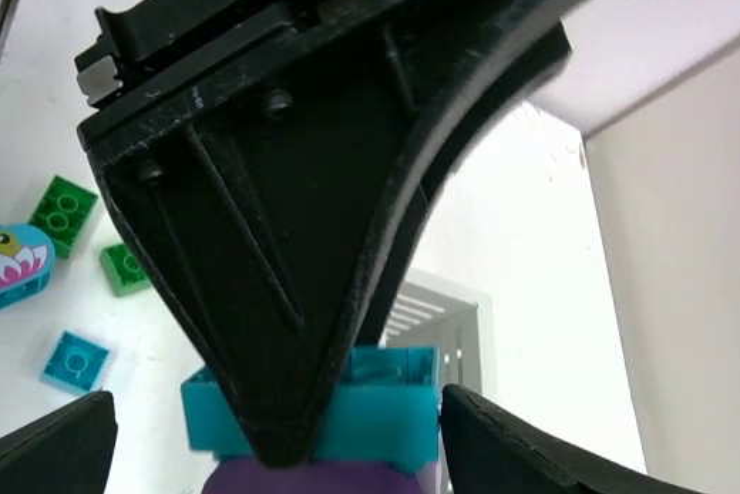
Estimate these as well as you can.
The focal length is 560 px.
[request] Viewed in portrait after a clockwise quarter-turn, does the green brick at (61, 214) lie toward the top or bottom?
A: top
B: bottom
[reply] A
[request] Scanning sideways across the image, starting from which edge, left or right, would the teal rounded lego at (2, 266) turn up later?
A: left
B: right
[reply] B
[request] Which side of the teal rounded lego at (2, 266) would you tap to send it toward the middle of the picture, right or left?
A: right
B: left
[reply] B
